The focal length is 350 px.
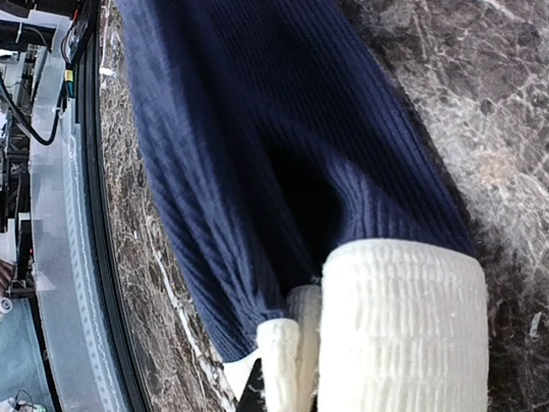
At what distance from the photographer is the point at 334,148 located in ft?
0.279

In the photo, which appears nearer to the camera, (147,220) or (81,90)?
(147,220)

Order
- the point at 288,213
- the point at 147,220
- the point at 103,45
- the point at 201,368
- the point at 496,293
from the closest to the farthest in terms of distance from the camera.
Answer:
the point at 496,293, the point at 288,213, the point at 201,368, the point at 147,220, the point at 103,45

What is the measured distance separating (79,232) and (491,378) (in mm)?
316

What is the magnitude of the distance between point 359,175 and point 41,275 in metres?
0.614

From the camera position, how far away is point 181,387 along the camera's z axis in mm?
160

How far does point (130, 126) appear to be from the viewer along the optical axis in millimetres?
204

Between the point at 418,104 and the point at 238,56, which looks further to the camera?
the point at 238,56

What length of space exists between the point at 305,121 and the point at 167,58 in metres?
0.049

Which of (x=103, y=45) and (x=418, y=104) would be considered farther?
(x=103, y=45)

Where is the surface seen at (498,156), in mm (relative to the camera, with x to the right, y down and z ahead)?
(49, -11, 65)

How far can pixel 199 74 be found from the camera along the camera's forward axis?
10.2 cm

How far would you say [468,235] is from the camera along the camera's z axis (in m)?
0.069

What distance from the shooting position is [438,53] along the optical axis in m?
0.074

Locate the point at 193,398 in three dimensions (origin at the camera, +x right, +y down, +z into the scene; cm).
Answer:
(-4.1, 9.5, 15.3)

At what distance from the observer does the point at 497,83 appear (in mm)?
64

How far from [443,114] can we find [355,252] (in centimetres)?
4.1

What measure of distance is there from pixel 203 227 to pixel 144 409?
182mm

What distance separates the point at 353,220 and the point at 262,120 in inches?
1.55

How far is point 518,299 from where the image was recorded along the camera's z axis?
0.200ft

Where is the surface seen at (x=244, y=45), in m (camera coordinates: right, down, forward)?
(-0.010, -0.053, 0.108)

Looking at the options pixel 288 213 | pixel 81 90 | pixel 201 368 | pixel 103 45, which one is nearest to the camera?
pixel 288 213

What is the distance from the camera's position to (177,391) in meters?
0.164
